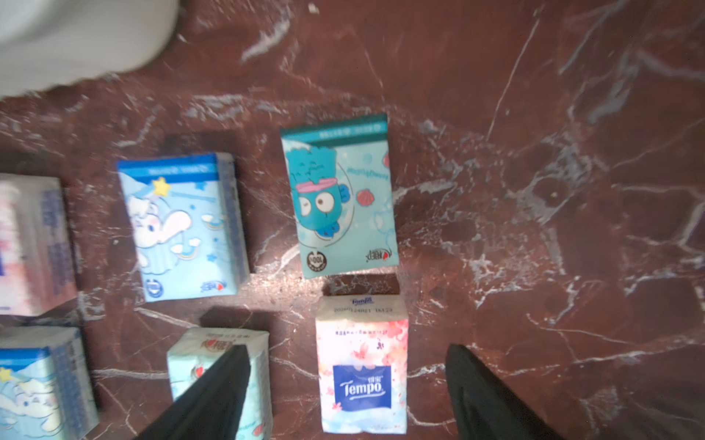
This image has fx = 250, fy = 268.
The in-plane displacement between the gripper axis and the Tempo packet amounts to 1 cm to the right and 6 cm down.
